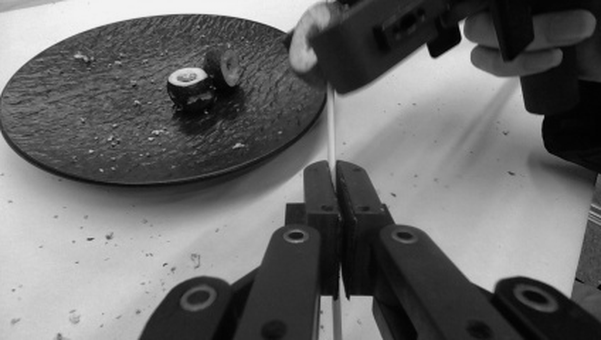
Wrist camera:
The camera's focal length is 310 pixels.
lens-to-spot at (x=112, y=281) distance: 0.139 m.
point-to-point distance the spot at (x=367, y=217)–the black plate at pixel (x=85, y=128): 0.186 m.
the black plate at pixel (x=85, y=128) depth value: 0.184 m.
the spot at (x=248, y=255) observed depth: 0.153 m.
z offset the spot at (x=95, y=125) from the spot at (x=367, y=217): 0.114 m.
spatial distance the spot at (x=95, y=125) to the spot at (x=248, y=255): 0.128 m.
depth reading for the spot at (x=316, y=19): 0.108 m.
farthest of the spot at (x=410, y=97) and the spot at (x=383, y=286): The spot at (x=410, y=97).
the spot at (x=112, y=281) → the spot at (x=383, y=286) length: 0.127 m.
